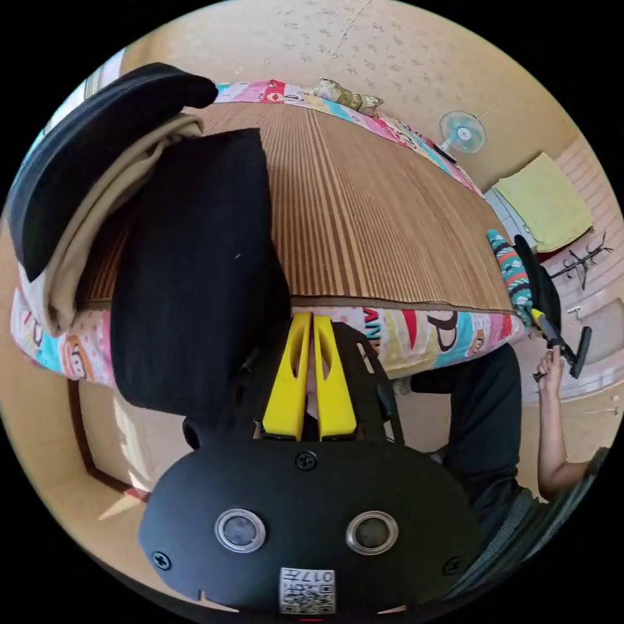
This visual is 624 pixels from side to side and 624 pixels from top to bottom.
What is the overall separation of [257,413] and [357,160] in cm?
48.6

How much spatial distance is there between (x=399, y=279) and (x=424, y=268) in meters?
0.08

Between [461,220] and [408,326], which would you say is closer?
[408,326]

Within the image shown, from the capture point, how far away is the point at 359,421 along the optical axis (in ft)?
0.20

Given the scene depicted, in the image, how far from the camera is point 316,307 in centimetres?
20.2

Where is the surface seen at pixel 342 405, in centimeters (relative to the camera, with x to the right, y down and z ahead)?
(1.1, 3.5, 6.8)

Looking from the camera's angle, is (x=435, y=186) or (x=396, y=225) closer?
(x=396, y=225)

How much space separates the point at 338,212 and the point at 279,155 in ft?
0.58

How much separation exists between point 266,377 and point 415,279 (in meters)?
0.27

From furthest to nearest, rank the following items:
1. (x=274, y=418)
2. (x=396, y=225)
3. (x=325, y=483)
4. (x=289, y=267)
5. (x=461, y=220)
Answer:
(x=461, y=220)
(x=396, y=225)
(x=289, y=267)
(x=274, y=418)
(x=325, y=483)

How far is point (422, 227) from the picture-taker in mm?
313

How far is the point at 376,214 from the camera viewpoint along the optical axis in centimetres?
27.4

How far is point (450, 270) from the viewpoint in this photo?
0.30 m

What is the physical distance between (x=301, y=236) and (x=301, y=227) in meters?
0.02

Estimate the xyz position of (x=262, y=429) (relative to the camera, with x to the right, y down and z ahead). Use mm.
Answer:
(-20, 43, 61)

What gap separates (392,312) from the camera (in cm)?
23.3

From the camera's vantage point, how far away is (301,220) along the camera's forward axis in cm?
22.6

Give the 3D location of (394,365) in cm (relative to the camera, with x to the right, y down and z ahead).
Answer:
(10.8, 6.4, 23.1)

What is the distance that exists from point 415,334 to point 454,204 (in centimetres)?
61.9

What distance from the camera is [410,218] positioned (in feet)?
1.01

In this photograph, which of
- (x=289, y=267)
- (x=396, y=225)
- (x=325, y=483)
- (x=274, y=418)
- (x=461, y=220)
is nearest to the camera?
(x=325, y=483)

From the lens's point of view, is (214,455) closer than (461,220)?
Yes

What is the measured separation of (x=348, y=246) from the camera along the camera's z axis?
0.24 meters
